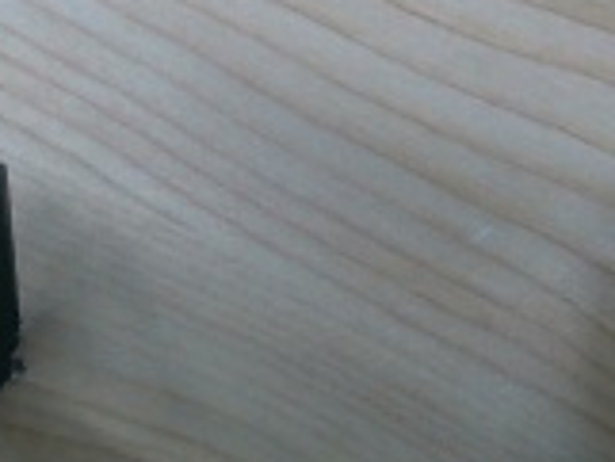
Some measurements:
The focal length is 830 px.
Guess how far the surface at (326,318) is from the lens. Give it in centimeters. -> 10.4
I want to know how far the surface at (296,116) is from the surface at (555,200). Give it in centimeters. -> 3.7
Tell me the distance between the camera and the surface at (399,334). Give it in centimeters. -> 10.4
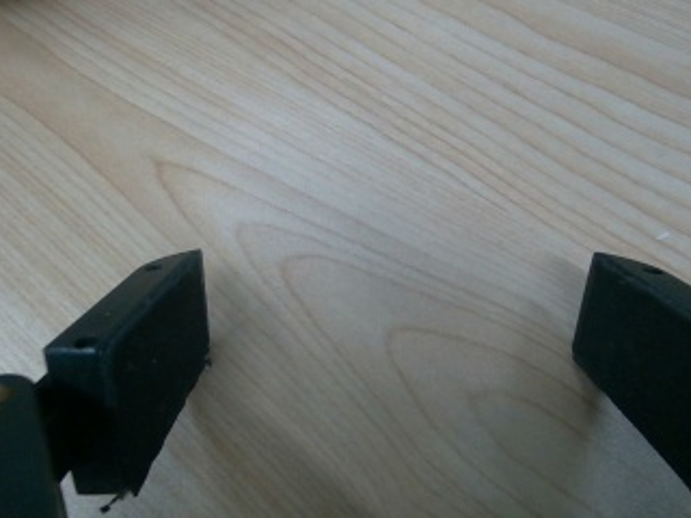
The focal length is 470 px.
Guess how far the surface at (78,134) is from the lens. Give it in centimeters. -> 13.3
I want to know how far the surface at (402,363) is from the surface at (666,378). Give it in centimeters. -> 4.8
Tell me the distance between the camera and the surface at (594,419). Give it in centimeters. -> 9.6
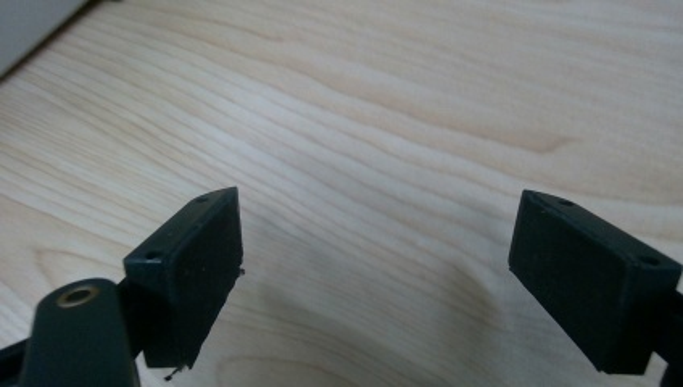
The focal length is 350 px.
Guess how far the surface at (276,332) is from the lens. Give it in centimeters. -> 10.6
I want to know how far the surface at (276,332) is from the surface at (543,162). Give it in centimeters. -> 11.5
Tell me the distance between the camera and the surface at (543,162). Give it in centimeters. -> 13.3
